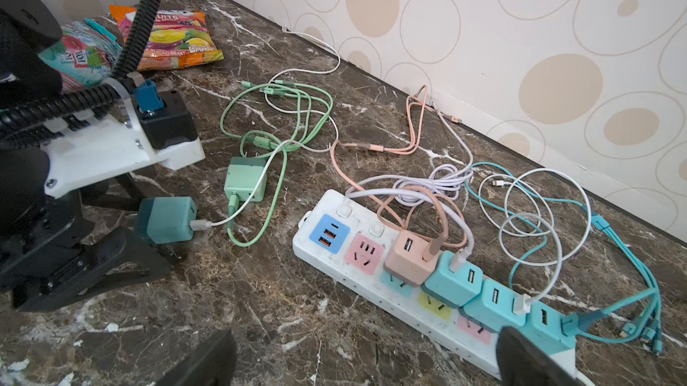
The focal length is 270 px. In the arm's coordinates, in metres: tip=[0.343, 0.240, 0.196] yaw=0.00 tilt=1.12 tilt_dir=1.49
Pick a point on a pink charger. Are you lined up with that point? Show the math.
Pink charger: pixel (407, 259)
Going straight down, the gripper lands at: (330, 379)
Offset right in the picture ≈ 0.057 m
Offset up in the picture ≈ 0.079 m
Picture right, in the arm's axes = (cos(yaw), sin(yaw)) = (cos(0.00), sin(0.00)) = (1.000, 0.000)
Picture up, in the arm's axes = (-sin(yaw), cos(yaw)) = (0.000, 1.000)
Move = offset right × picture right + offset up × picture up = 0.057 × (1.000, 0.000) + 0.079 × (0.000, 1.000) = (0.057, 0.079) m
Target = tip + move = (0.343, 0.240) + (0.057, 0.079) = (0.400, 0.319) m
Distance to move = √(0.057² + 0.079²) = 0.097 m
Lined up (within 0.02 m)? 0.097 ≥ 0.02, so no
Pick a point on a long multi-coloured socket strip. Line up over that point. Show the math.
Long multi-coloured socket strip: pixel (329, 202)
Going straight down, the gripper lands at: (330, 379)
Offset right in the picture ≈ -0.014 m
Offset up in the picture ≈ 0.157 m
Picture right, in the arm's axes = (cos(yaw), sin(yaw)) = (cos(0.00), sin(0.00)) = (1.000, 0.000)
Picture up, in the arm's axes = (-sin(yaw), cos(yaw)) = (0.000, 1.000)
Move = offset right × picture right + offset up × picture up = -0.014 × (1.000, 0.000) + 0.157 × (0.000, 1.000) = (-0.014, 0.157) m
Target = tip + move = (0.343, 0.240) + (-0.014, 0.157) = (0.329, 0.397) m
Distance to move = √((-0.014)² + 0.157²) = 0.158 m
Lined up already (within 0.02 m)? 0.158 ≥ 0.02, so no
